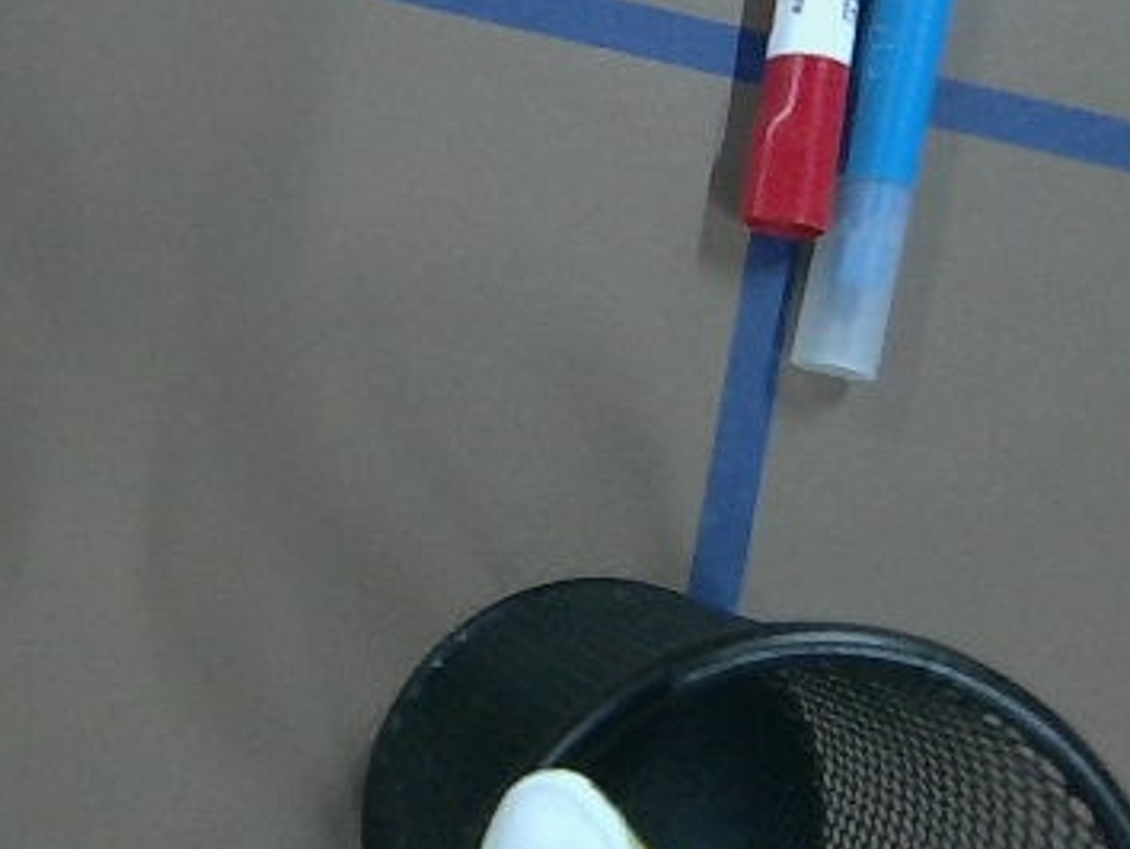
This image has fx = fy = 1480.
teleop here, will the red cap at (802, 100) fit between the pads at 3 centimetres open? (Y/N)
Y.
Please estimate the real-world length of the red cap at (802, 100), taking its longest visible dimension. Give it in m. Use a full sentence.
End to end, the red cap at (802, 100) spans about 0.03 metres.
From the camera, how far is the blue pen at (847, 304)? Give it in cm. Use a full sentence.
The blue pen at (847, 304) is at a depth of 27 centimetres.
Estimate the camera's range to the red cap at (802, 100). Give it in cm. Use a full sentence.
Looking through the camera, the red cap at (802, 100) is about 27 centimetres away.
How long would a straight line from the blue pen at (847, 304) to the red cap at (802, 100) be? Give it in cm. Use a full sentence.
The 3D distance between the blue pen at (847, 304) and the red cap at (802, 100) comes to 4 centimetres.
